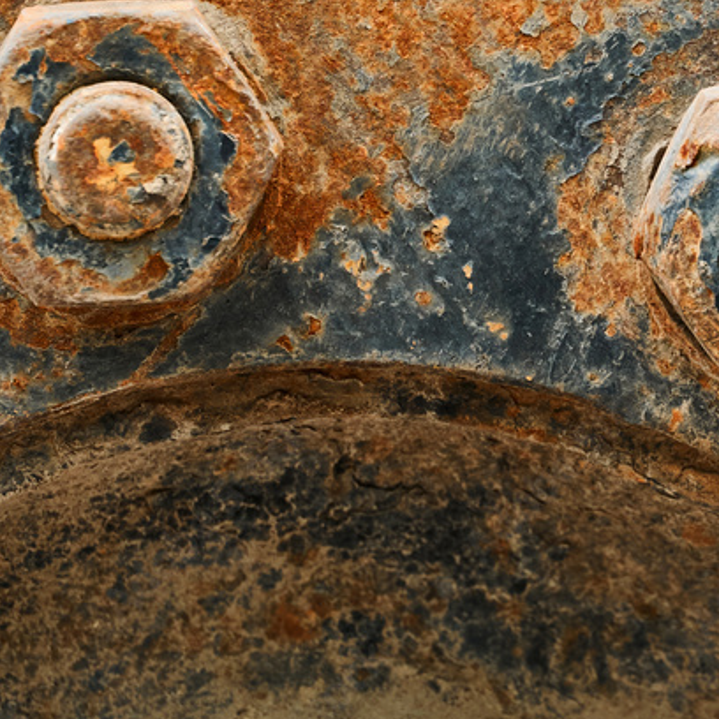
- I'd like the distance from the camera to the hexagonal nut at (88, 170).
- About 217 millimetres from the camera.
